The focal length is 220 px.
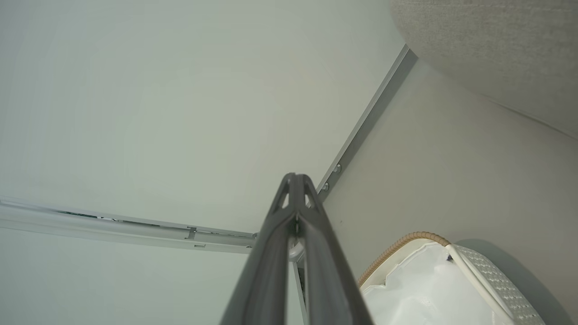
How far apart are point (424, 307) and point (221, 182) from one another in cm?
64.2

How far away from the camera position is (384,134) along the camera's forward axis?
704 millimetres

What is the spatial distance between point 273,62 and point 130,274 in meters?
0.72

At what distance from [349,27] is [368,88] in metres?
0.18

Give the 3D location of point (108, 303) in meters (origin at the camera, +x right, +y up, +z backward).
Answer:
(-0.471, -0.370, -0.553)

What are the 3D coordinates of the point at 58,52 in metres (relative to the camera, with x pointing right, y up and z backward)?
(-0.512, 0.245, -0.463)

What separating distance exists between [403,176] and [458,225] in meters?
0.18

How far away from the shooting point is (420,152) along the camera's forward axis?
0.57 meters

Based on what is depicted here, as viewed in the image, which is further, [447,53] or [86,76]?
[86,76]

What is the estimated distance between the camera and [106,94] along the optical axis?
537 millimetres

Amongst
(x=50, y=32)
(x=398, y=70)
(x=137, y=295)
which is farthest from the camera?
(x=398, y=70)

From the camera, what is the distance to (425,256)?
396 mm

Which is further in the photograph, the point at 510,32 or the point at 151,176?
the point at 151,176

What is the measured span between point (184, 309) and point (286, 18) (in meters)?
0.82

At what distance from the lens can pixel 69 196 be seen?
68.4 centimetres

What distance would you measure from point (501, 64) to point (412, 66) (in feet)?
1.78

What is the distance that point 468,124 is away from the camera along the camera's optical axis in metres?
0.47

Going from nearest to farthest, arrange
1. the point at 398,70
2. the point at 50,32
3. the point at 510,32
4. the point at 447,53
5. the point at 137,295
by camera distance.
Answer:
the point at 510,32, the point at 447,53, the point at 50,32, the point at 137,295, the point at 398,70

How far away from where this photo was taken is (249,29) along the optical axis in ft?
1.72

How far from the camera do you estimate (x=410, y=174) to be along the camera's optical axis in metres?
0.58

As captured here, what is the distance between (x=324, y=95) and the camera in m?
0.65

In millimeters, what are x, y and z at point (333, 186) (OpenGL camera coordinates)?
(184, -101, -901)
